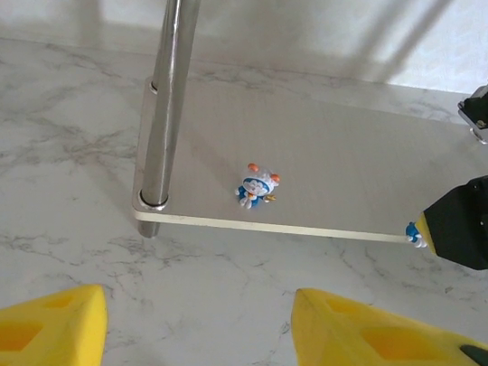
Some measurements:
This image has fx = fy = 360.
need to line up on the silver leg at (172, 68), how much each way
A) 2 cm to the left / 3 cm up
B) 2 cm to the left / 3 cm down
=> A) 2 cm to the left / 3 cm up
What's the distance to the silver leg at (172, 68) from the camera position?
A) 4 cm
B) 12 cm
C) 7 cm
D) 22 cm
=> D) 22 cm
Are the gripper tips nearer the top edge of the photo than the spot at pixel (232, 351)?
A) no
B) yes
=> B) yes
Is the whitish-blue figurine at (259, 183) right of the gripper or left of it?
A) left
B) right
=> B) right
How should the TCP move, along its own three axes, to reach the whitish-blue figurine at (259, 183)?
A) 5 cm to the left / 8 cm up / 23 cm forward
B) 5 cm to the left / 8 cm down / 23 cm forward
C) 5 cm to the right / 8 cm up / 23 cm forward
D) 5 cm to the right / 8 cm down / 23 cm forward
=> D) 5 cm to the right / 8 cm down / 23 cm forward
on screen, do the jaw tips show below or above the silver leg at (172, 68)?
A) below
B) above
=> A) below
